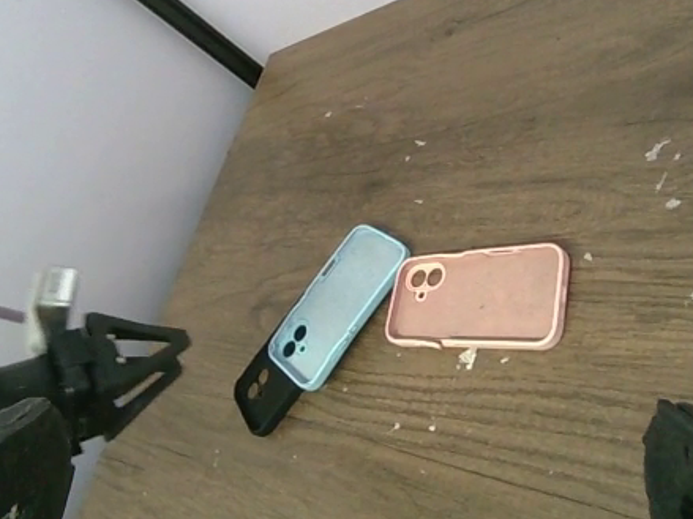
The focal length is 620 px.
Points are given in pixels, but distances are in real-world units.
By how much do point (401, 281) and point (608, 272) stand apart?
0.178 metres

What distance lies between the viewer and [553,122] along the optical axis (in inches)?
19.63

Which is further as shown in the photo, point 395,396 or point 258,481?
point 258,481

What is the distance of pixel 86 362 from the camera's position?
16.97 inches

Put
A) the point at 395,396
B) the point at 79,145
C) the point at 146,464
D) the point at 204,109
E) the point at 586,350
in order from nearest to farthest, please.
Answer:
the point at 586,350
the point at 395,396
the point at 146,464
the point at 79,145
the point at 204,109

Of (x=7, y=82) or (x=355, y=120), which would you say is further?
(x=7, y=82)

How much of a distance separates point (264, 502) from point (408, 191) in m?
0.305

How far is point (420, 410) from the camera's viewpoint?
1.540 feet

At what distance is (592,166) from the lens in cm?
45.4

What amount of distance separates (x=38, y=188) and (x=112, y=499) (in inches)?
15.33

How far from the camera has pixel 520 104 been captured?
0.532 meters

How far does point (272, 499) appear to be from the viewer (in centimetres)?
53.8

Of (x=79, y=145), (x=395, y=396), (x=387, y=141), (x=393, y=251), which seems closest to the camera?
(x=395, y=396)

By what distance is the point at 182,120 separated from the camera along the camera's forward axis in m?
0.919

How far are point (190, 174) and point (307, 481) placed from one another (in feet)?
1.815

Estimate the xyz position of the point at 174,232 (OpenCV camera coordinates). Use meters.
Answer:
(-0.253, -0.040, 0.907)

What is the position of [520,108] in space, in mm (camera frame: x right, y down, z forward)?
(152, -133, 531)

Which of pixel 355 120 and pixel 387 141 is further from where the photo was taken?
pixel 355 120

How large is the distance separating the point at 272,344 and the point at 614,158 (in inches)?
13.30

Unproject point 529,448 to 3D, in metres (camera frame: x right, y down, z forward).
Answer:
(0.117, 0.120, 0.400)

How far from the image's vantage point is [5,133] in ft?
2.471

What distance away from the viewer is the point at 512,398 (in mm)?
422

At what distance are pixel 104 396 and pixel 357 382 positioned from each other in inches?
7.89
